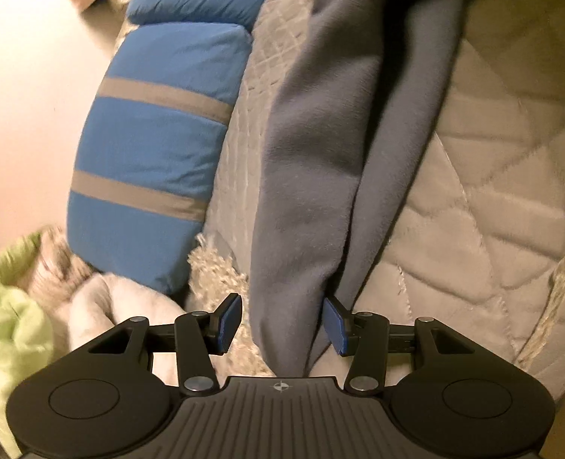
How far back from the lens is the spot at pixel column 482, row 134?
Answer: 9.2 centimeters
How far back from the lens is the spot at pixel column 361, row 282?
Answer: 15.2 centimeters
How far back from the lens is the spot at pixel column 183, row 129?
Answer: 48.5 centimeters
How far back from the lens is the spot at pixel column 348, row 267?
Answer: 15.5 centimeters
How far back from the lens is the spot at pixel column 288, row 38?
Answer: 30.4 centimeters
